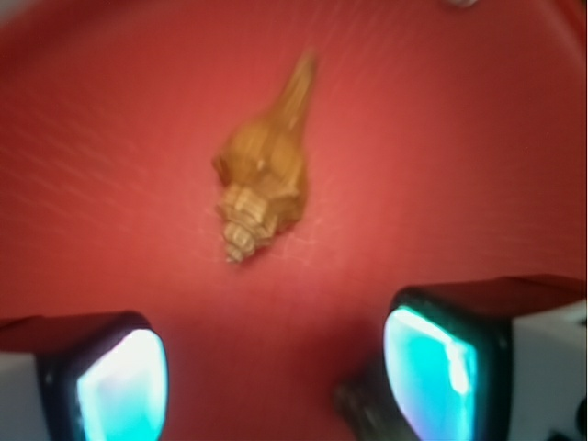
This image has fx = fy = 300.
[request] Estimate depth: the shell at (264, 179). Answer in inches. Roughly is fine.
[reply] 4 in
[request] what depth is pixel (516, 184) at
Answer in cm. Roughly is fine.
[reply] 12 cm
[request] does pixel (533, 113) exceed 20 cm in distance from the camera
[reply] No
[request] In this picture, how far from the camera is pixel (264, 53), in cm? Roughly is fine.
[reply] 12 cm
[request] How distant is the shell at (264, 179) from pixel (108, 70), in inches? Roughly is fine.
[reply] 3 in
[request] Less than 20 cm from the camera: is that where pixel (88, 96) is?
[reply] Yes
